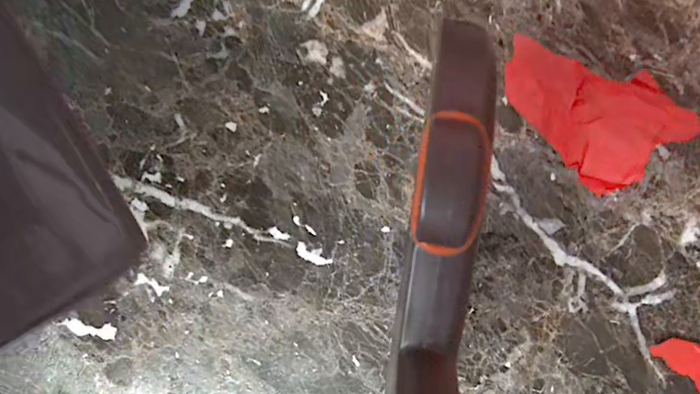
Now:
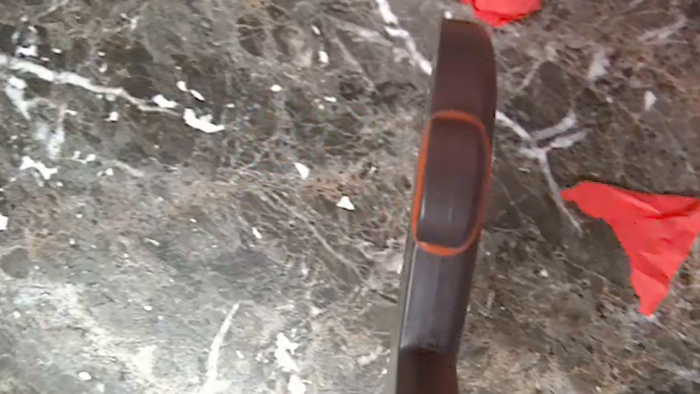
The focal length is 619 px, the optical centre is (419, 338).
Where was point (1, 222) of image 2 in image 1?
[110, 332]
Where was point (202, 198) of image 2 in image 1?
[306, 325]
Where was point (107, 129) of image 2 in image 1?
[222, 255]
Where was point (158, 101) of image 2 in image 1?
[272, 232]
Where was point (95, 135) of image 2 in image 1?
[210, 259]
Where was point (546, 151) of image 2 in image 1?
[636, 306]
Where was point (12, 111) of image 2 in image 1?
[132, 230]
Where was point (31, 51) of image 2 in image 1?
[156, 178]
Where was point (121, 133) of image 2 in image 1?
[234, 259]
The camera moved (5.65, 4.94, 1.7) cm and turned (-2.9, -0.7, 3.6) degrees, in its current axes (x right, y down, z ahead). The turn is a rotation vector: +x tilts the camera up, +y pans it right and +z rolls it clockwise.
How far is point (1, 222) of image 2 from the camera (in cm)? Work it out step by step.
Same point in image 1: (110, 332)
Lens distortion: small
Without the rotation = (110, 332) rotated by (2.9, 0.7, -3.6) degrees = (118, 320)
Parallax in x = 118 - 1 = 117 px
Pixels from centre = 118 - 419 = -301 px
Depth = (focal length * move right - pixels from centre * move ahead) / parallax = (619 * 5.65 - (-301) * 1.7) / 117 = (3497.35 - (-511.7)) / 117 = 4009.05 / 117 = 34.3 cm
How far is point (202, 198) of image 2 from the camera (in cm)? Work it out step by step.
Same point in image 1: (306, 325)
Lens distortion: small, but non-square pixels can throw off triangulation
Estimated depth: about 33.3 cm
